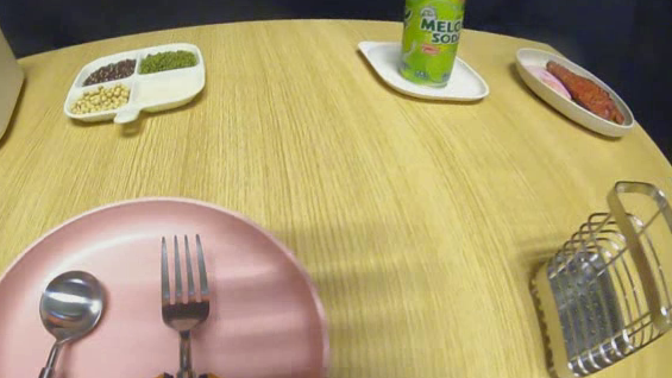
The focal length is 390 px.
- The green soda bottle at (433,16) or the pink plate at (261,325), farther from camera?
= green soda bottle
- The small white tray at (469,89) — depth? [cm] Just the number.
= 44.0
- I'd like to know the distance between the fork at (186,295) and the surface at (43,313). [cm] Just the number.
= 9.1
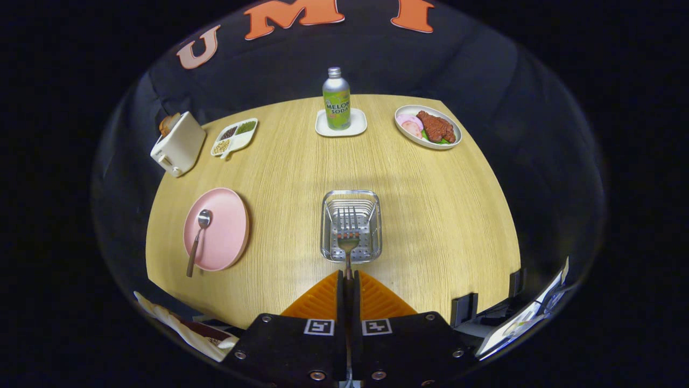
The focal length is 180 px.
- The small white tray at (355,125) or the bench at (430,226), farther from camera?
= small white tray
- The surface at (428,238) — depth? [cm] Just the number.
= 29.8
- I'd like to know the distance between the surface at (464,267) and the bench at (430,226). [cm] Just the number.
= 12.3
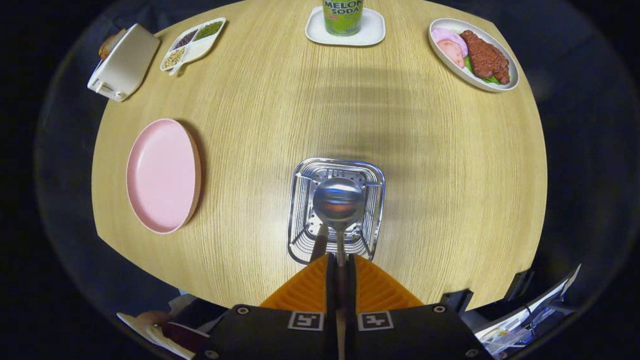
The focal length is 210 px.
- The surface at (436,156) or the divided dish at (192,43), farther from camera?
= divided dish at (192,43)
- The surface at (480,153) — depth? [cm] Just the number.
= 24.9
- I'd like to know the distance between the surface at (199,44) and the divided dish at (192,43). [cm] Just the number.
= 3.0
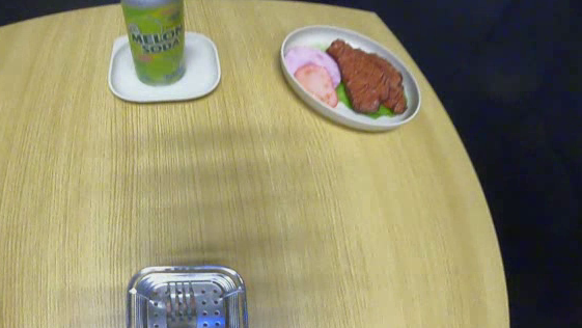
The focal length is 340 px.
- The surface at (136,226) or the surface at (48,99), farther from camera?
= surface at (48,99)
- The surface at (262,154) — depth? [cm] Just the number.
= 37.0
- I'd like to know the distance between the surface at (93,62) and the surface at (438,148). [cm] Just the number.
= 48.9
